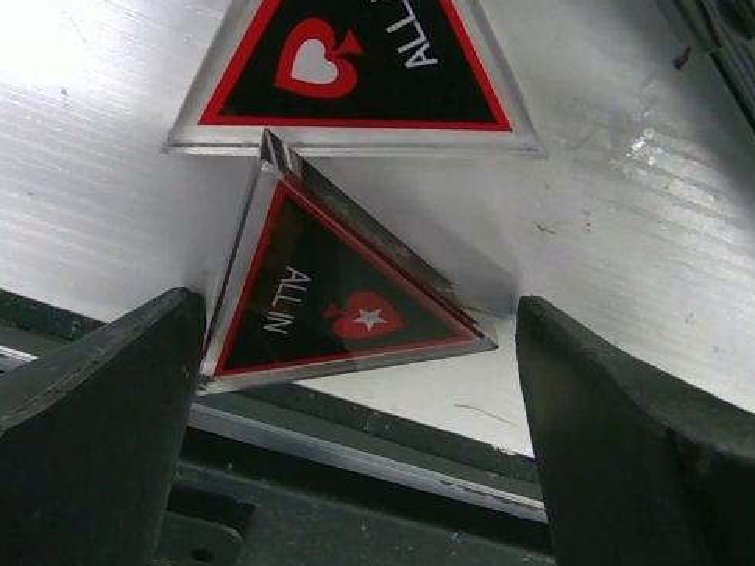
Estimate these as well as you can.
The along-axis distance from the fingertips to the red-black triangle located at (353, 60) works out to 0.017 m.
